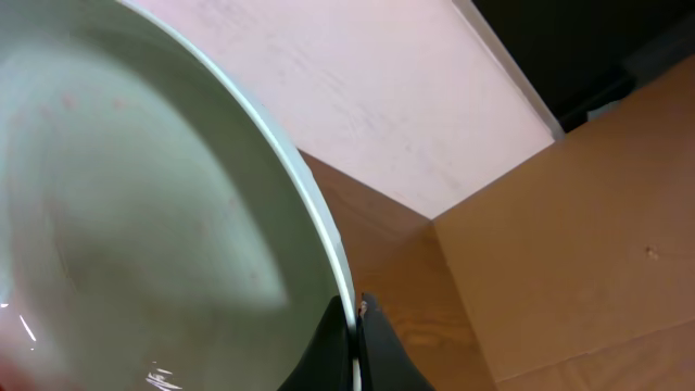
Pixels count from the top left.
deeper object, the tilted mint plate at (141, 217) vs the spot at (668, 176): The spot at (668, 176).
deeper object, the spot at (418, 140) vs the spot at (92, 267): The spot at (418, 140).
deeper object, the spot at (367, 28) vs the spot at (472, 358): The spot at (472, 358).
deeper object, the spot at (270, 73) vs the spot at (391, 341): The spot at (270, 73).
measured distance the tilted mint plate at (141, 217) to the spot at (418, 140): 26in.
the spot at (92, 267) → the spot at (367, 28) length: 20in.
